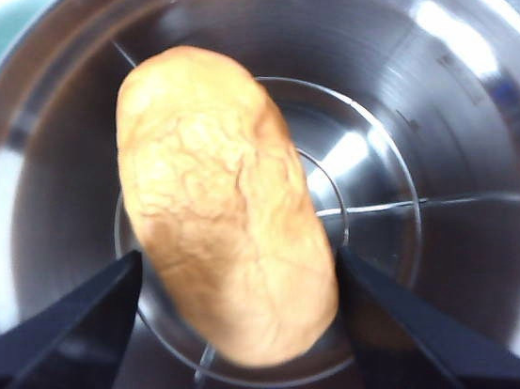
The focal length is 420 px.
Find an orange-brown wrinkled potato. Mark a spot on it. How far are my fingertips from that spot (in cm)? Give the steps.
Where the fingertips would meet: pixel (241, 263), depth ≈ 12.3 cm
Orange-brown wrinkled potato: pixel (228, 229), depth ≈ 10.3 cm
Forward = object depth − fingertip depth = 10.3 − 12.3 = -2.0 cm
Right of the fingertips ≈ -0.3 cm
Down from the fingertips ≈ -1.3 cm
Straight-line distance = √(forward² + right² + down²) = √((-2.0)² + (-0.3)² + (-1.3)²) = 2.4 cm
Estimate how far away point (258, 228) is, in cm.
10.3
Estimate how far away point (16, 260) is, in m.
0.124
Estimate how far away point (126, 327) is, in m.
0.108
